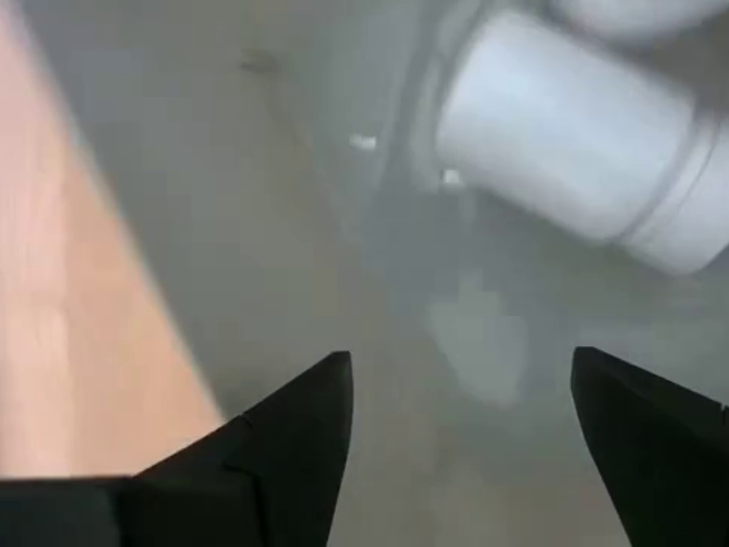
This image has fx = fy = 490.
- Now find how far point (x=184, y=313) is from point (x=195, y=161). I need it in m.
- 0.057 m
- Tell me the distance from the camera to point (x=32, y=119). I need it in m.
- 0.188 m
- What's the camera's distance to point (x=88, y=87)? I need it in m.
- 0.178 m
